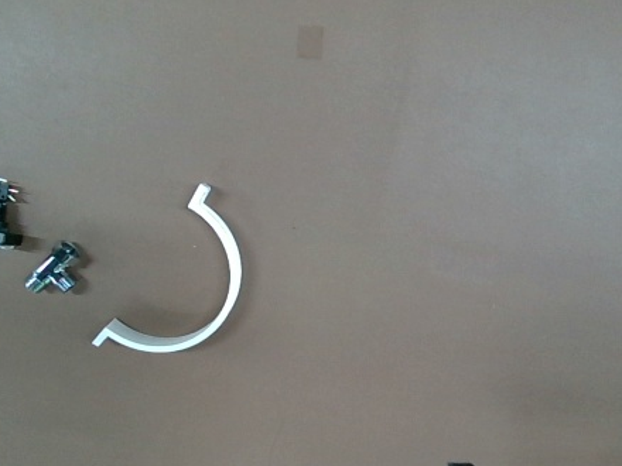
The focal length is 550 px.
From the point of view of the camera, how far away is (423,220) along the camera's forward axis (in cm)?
54.2

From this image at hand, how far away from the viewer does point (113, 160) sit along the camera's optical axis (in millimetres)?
539

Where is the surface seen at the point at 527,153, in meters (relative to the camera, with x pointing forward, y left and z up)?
(0.533, -0.211, 0.077)

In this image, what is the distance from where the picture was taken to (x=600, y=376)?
0.555 m

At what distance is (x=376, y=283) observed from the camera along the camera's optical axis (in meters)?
0.549

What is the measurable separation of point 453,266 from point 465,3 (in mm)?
248

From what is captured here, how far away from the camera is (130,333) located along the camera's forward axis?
55.3 centimetres

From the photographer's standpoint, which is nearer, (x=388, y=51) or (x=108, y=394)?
(x=388, y=51)

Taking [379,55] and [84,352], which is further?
[84,352]

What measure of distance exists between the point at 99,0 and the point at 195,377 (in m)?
0.375

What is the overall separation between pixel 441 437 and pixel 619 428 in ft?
0.626

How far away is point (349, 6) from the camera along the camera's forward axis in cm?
52.1

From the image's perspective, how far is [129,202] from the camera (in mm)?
543

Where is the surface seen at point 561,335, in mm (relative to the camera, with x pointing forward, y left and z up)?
(552, -259, -106)

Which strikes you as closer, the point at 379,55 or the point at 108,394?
the point at 379,55

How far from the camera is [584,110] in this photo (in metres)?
0.528

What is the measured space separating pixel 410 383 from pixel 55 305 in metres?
0.373

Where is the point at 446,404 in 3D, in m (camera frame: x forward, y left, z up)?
(0.562, -0.142, -0.181)

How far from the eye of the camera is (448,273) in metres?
0.547

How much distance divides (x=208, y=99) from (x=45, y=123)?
158 mm

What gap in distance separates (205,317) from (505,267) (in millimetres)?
307
